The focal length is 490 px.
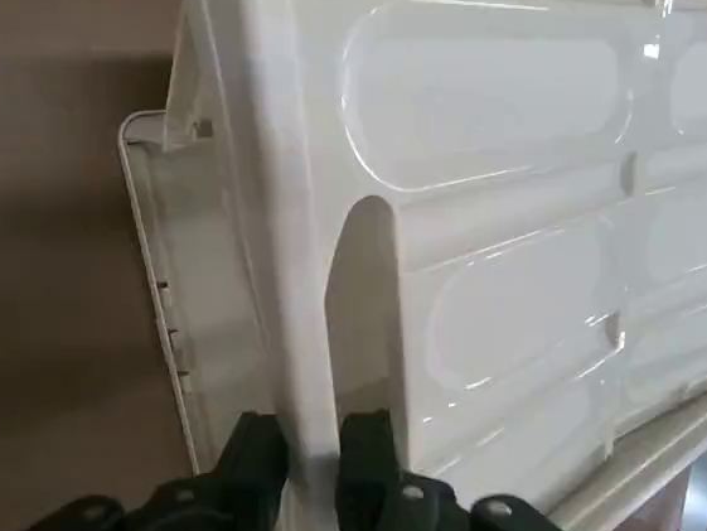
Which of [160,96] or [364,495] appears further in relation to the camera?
[160,96]

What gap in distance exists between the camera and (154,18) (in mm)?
284

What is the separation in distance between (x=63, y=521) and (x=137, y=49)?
0.889 ft

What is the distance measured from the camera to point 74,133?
0.273 meters

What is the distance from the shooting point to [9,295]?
270 mm

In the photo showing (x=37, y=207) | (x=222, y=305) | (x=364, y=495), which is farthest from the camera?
(x=222, y=305)

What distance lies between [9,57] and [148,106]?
0.227 feet

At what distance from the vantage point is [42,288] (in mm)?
278

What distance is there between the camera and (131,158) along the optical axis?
0.288m

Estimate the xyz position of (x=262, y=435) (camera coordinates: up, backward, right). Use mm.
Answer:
(-43, -120, -23)

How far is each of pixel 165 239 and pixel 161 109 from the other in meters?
0.079

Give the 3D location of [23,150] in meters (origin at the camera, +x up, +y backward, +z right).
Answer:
(0.062, -0.261, -0.179)

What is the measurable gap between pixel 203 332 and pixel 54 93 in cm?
16.7

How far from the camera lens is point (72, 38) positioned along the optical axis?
264 mm

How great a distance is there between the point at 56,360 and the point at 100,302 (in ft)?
0.141

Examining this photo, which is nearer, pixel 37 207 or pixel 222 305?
pixel 37 207

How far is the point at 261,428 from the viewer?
123 mm

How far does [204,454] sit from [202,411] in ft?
0.114

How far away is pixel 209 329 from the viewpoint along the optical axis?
337 mm

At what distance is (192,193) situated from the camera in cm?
31.3

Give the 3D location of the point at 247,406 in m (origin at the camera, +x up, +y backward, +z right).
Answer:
(-0.107, -0.365, -0.080)

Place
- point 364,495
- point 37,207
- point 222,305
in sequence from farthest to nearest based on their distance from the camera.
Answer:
point 222,305, point 37,207, point 364,495
